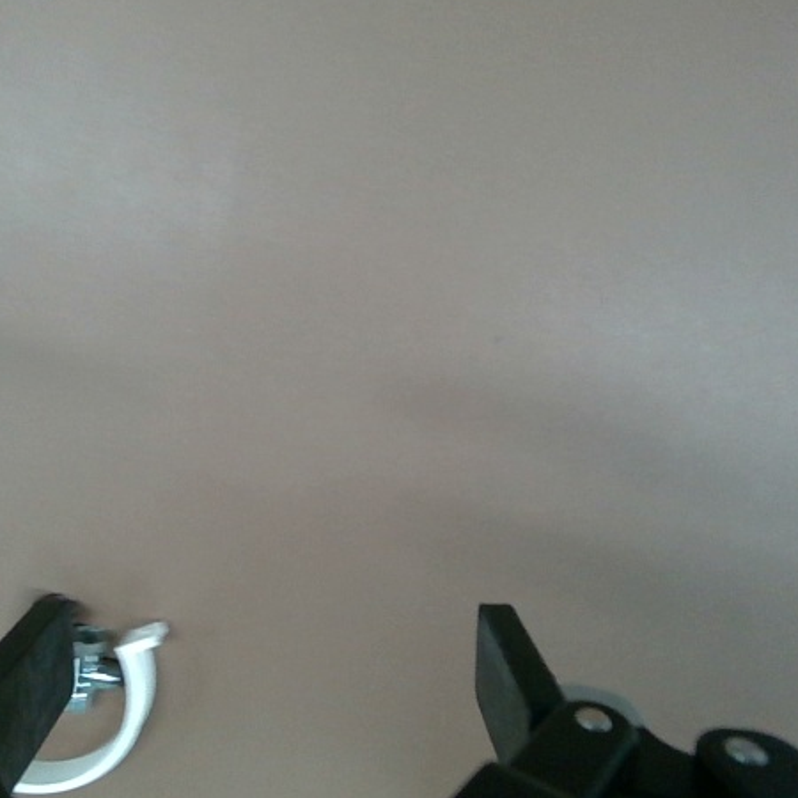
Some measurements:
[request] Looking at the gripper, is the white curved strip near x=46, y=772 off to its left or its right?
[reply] Left.
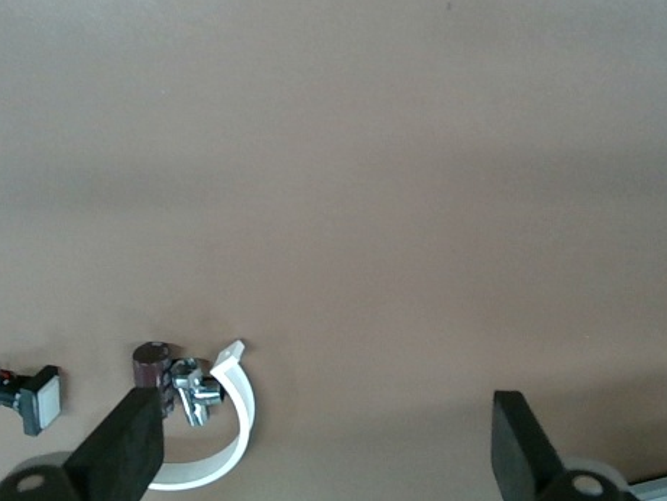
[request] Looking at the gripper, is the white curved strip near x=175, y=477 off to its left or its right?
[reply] Left.
